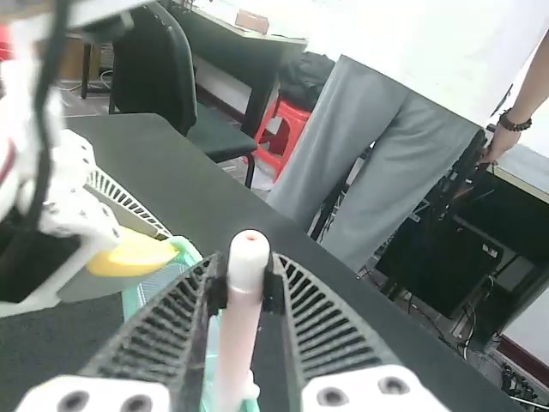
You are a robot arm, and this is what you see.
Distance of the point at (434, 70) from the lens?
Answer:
25.6 in
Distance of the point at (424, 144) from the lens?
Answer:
28.0 in
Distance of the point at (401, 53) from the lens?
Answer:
26.1 in
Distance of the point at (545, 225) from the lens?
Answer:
54.8 in
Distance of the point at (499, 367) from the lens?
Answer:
56.1 in
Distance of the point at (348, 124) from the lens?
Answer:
30.0 in
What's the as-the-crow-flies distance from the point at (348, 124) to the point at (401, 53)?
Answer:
6.1 in
